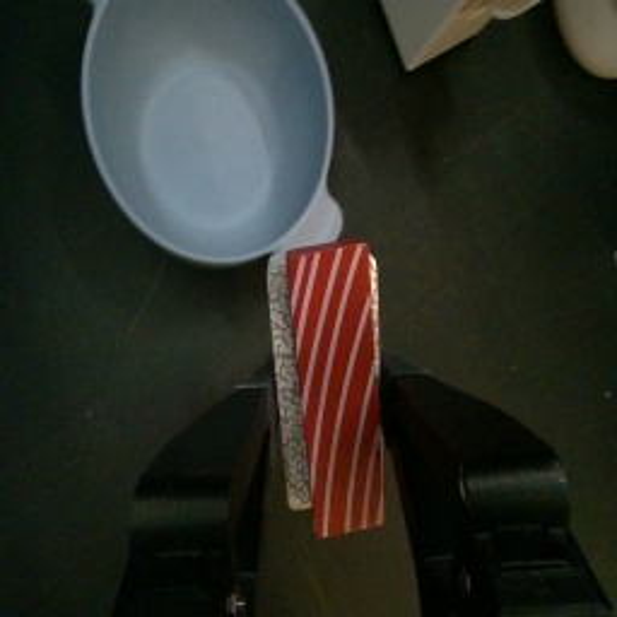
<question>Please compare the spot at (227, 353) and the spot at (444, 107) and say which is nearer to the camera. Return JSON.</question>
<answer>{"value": "spot at (227, 353)"}</answer>
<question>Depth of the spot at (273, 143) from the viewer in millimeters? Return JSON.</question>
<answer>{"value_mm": 234}</answer>
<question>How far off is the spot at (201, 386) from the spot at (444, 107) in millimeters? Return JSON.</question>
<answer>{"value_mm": 230}</answer>
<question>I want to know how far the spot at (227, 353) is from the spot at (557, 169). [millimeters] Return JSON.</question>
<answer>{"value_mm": 286}</answer>
